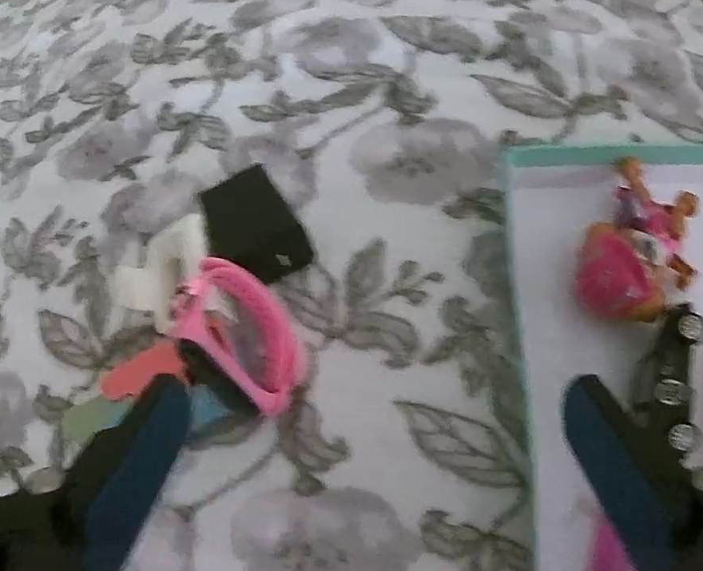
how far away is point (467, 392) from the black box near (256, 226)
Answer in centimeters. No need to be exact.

It's about 12 centimeters.

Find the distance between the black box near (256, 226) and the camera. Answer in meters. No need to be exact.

About 0.22 meters from the camera.

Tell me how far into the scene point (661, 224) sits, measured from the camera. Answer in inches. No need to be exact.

Roughly 7 inches.

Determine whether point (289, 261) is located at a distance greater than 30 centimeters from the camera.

no

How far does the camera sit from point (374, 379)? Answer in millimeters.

I'd say 210 millimeters.

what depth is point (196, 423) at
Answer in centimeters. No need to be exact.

The depth is 20 centimeters.

